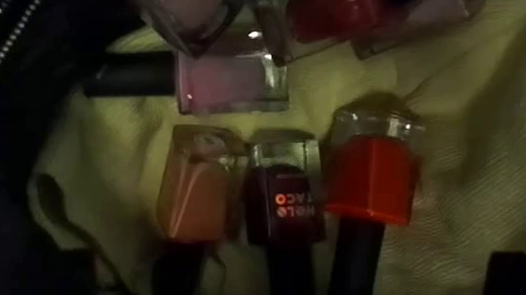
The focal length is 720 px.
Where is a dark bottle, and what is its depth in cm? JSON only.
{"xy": [281, 195], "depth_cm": 29.8}
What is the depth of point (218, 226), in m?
0.308
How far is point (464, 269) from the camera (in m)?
0.268
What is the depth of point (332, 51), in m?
0.287
